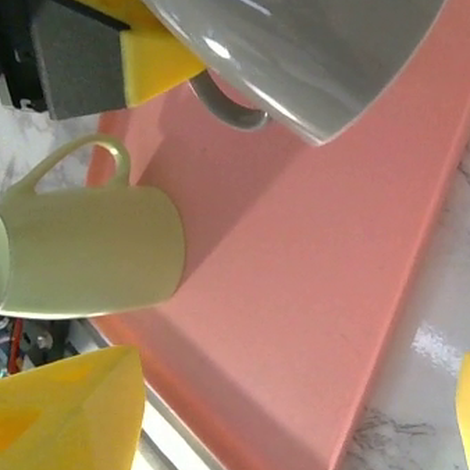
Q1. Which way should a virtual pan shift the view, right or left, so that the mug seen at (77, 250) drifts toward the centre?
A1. left

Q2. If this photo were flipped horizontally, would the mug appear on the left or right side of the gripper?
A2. right

